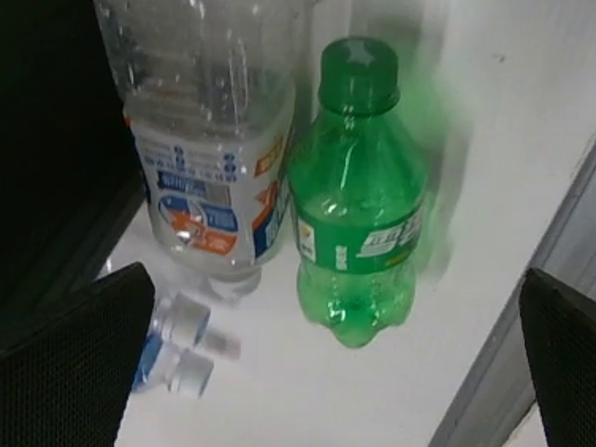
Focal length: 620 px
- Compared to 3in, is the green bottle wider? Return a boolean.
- False
